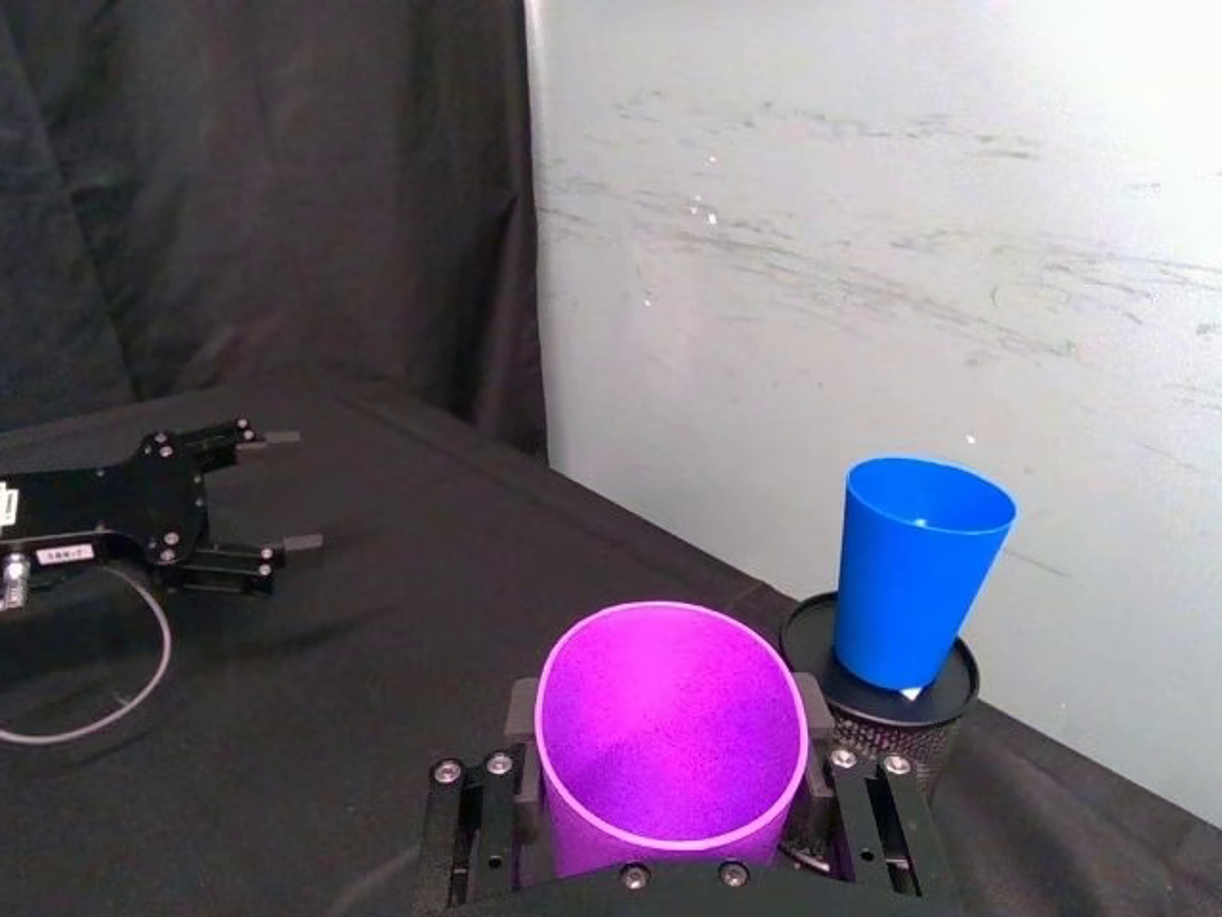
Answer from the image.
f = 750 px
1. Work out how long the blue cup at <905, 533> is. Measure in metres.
Roughly 0.095 metres at its longest.
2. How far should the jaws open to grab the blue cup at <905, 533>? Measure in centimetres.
Roughly 5.3 centimetres.
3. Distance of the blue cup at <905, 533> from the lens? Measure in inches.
Depth: 10.6 inches.
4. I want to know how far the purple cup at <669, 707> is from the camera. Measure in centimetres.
About 16.9 centimetres.
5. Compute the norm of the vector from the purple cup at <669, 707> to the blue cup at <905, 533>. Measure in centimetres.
It's about 13.9 centimetres.
